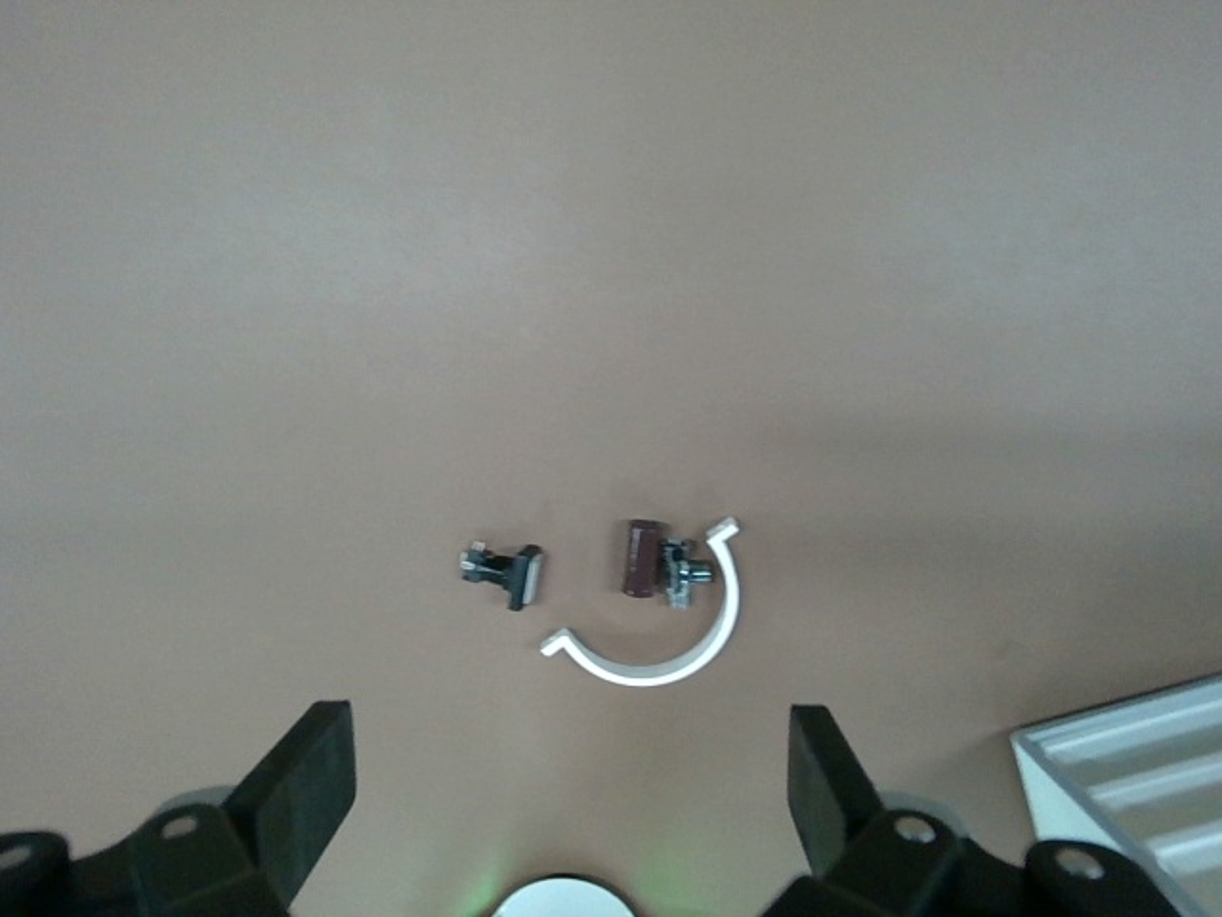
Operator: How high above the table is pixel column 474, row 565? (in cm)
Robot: Around 1.7 cm.
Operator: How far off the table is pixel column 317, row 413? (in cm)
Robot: Around 0.0 cm.
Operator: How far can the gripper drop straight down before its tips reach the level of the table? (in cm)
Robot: Around 46.5 cm.
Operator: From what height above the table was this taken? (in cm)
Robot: Around 61.3 cm.
